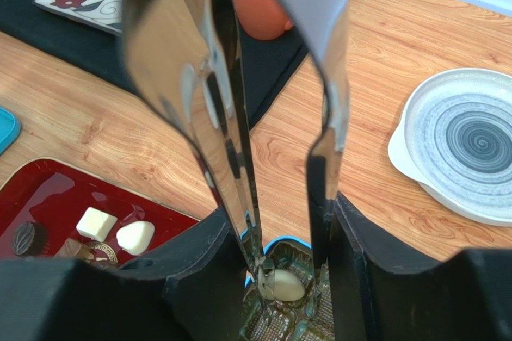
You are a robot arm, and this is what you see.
Would placing the white chocolate at pixel (96, 223) require more free space than placing the round white plate at pixel (488, 144)?
No
Would a small pan to the right move the round white plate at pixel (488, 144) closer to the edge of the picture?
No
Would the round white plate at pixel (488, 144) survive a crop that discards the right half of the image?
No
To tow the white chocolate at pixel (96, 223) toward the nearer side edge of the picture, do you pull it right?
No
Shooting from very close at one fixed distance, which of the round white plate at pixel (488, 144) or the white chocolate at pixel (96, 223) would need fewer photos stitched together to cover all of it?
The white chocolate
